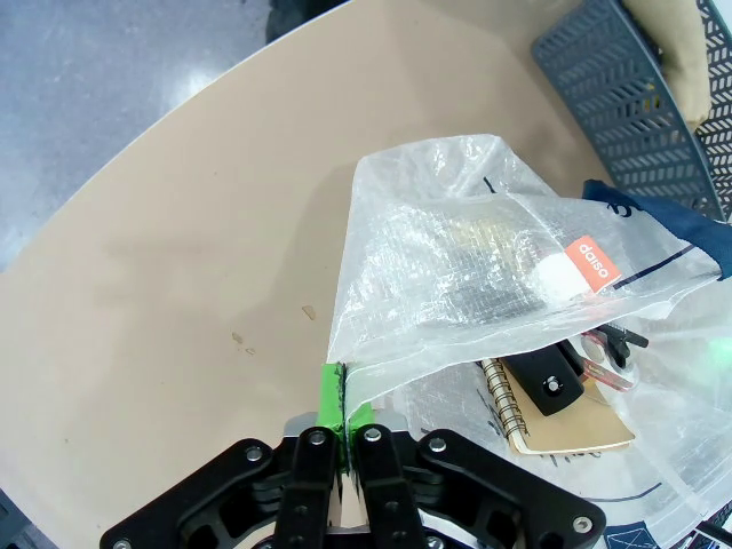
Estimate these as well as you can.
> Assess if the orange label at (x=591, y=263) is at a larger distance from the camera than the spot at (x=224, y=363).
nope
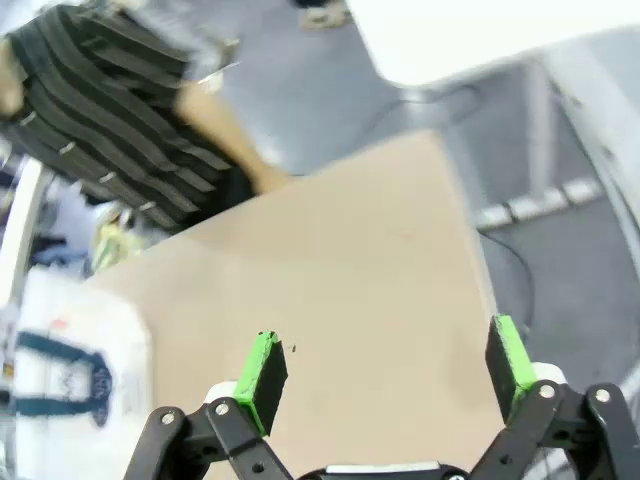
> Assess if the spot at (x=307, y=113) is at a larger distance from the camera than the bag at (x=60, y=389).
yep
